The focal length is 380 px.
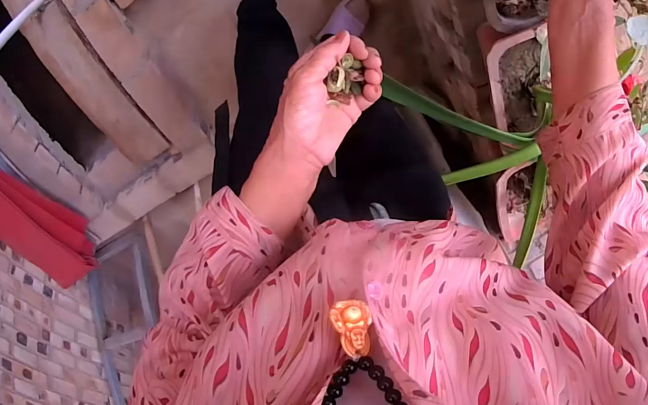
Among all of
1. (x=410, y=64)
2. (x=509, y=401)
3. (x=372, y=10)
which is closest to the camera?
(x=509, y=401)

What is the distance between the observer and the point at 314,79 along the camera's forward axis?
27.9 centimetres

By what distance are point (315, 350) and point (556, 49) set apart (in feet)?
0.914

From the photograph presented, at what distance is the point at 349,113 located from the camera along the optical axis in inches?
12.68

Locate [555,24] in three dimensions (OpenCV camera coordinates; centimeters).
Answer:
(17.8, -14.0, 22.9)

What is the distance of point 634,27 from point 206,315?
44.2cm

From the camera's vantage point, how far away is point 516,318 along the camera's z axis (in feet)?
0.636

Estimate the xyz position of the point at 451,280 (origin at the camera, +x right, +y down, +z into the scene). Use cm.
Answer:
(8.0, 5.2, 23.0)

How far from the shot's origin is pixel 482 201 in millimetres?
928

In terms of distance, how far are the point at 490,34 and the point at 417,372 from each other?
60.4 centimetres

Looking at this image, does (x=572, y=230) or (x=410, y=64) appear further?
(x=410, y=64)

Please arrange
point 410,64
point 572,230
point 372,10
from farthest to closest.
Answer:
point 410,64
point 372,10
point 572,230

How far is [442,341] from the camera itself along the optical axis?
202 mm

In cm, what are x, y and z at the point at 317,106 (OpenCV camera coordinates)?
(-0.7, -7.4, 28.6)

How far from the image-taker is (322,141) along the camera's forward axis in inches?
11.81

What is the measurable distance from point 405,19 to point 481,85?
384 mm

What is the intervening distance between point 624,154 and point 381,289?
211 millimetres

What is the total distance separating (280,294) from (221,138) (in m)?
0.355

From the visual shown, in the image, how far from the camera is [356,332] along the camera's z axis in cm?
18.0

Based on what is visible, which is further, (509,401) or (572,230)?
(572,230)

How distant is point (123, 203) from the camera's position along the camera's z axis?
1.236 metres

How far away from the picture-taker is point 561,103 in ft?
0.795
